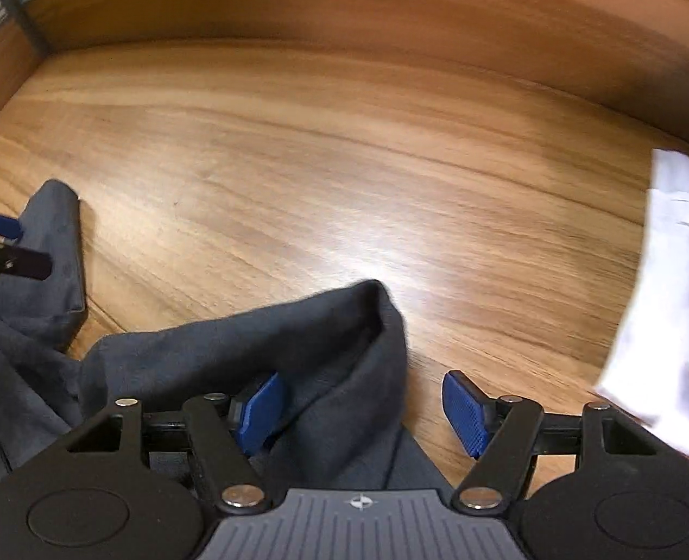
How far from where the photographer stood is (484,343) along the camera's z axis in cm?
17.6

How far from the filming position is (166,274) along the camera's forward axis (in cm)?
23.1

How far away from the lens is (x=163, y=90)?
32.5cm

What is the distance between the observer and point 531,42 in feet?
0.642

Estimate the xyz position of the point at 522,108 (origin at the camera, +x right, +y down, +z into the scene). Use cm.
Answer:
(11.0, -11.0, 22.2)

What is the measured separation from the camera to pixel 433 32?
228mm

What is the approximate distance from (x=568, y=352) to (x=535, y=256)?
5.1 centimetres

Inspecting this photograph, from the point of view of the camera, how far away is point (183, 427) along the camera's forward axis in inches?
3.43

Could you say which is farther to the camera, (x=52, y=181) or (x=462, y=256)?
(x=52, y=181)

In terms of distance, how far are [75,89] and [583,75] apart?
56.5 cm

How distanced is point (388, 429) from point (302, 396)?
0.120 feet

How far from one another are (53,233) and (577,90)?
403mm

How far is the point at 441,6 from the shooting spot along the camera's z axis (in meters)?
0.206

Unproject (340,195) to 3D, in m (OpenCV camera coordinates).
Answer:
(-0.002, -0.048, 0.224)

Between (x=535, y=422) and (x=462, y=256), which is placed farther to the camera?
(x=462, y=256)

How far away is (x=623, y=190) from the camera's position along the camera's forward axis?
0.186m

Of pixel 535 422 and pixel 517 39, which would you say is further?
pixel 517 39

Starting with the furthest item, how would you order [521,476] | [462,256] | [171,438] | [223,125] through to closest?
[223,125], [462,256], [171,438], [521,476]

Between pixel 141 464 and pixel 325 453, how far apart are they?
3.60 inches

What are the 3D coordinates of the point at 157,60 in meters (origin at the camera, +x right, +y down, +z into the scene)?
(-0.207, -0.237, 0.359)

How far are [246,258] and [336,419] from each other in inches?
4.39

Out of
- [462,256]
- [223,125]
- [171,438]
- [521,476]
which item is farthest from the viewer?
[223,125]

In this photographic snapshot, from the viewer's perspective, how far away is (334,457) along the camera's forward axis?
14.2 cm
